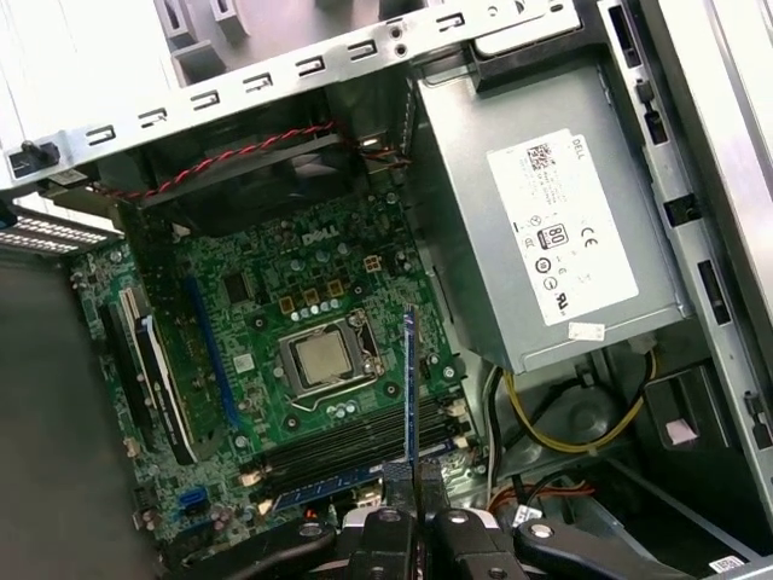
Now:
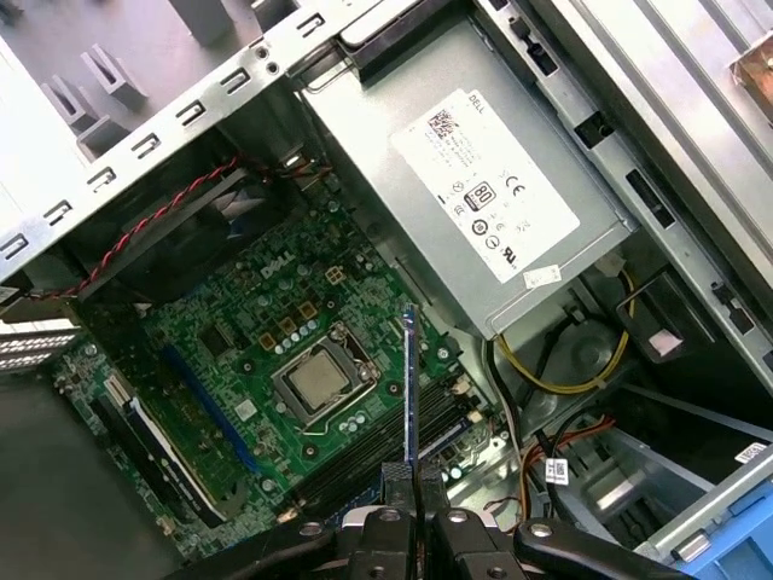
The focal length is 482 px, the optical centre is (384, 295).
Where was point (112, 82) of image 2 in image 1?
[223, 11]
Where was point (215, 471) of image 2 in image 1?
[200, 412]
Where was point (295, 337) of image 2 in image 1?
[314, 310]
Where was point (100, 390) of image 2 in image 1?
[112, 298]
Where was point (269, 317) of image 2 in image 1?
[296, 282]
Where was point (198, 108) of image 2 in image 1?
[319, 63]
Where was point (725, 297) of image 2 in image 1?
[754, 409]
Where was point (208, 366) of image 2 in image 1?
[222, 310]
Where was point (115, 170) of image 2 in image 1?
[220, 96]
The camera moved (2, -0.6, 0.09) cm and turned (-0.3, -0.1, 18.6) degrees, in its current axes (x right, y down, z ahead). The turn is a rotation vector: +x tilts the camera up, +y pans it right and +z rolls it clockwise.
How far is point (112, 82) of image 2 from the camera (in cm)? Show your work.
In image 1: (223, 11)
Lens distortion: small
Without the rotation = (223, 11) rotated by (0.3, 0.1, -18.6) degrees = (141, 74)
Parallax in x = 141 − 112 = 29 px
Pixels from centre = 141 − 384 = -243 px
Depth = (focal length × move right − pixels from centre × move ahead) / parallax = (482 × 2 − (-243) × 0.09) / 29 = (964 − (-21.87)) / 29 = 985.87 / 29 = 34.0 cm
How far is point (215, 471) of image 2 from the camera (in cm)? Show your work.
In image 1: (200, 412)
Lens distortion: small
Without the rotation = (200, 412) rotated by (0.3, 0.1, -18.6) degrees = (248, 462)
Parallax in x = 248 − 215 = 33 px
Pixels from centre = 248 − 384 = -136 px
Depth = (focal length × move right − pixels from centre × move ahead) / parallax = (482 × 2 − (-136) × 0.09) / 33 = (964 − (-12.24)) / 33 = 976.24 / 33 = 29.6 cm
